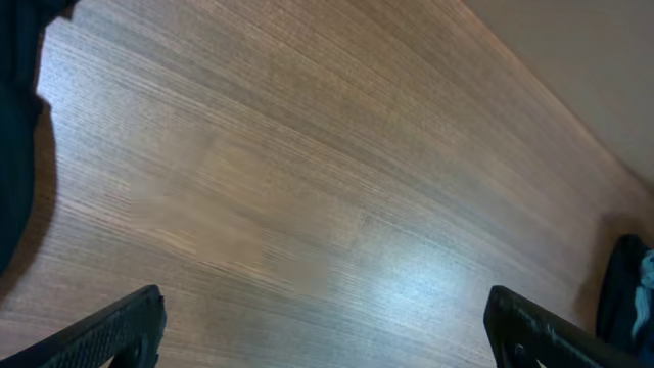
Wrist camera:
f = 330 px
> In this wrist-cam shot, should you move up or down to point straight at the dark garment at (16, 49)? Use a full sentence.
The gripper, to aim squarely at the dark garment at (16, 49), must move in the image up.
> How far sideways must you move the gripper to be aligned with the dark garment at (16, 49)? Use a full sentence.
I need to move sideways to line up with the dark garment at (16, 49), and the move is 19.9 centimetres left.
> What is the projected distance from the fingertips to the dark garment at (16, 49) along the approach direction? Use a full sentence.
The approach depth from the fingertips to the dark garment at (16, 49) is about 15.7 centimetres.
